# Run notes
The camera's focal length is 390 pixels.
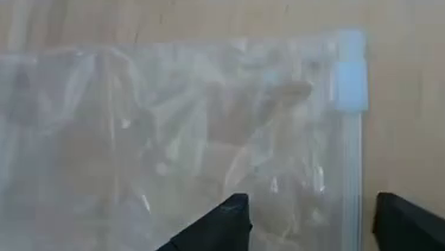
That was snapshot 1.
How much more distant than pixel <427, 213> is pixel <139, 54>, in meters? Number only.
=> 0.057
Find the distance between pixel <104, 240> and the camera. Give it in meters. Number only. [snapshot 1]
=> 0.129
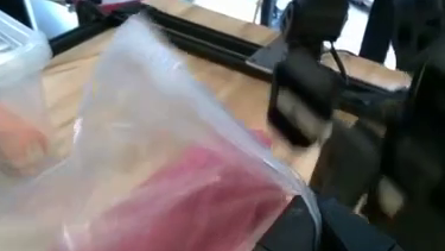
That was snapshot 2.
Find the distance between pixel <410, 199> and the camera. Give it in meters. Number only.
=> 0.164
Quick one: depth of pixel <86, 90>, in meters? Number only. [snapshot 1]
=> 0.143
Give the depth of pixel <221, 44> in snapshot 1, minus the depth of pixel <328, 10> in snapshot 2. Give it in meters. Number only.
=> -0.378
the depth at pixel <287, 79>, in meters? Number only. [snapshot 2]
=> 0.206
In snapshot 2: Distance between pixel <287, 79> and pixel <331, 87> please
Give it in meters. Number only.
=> 0.024
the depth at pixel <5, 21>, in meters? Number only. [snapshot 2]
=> 0.406
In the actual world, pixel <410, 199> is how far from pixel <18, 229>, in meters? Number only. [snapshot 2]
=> 0.385
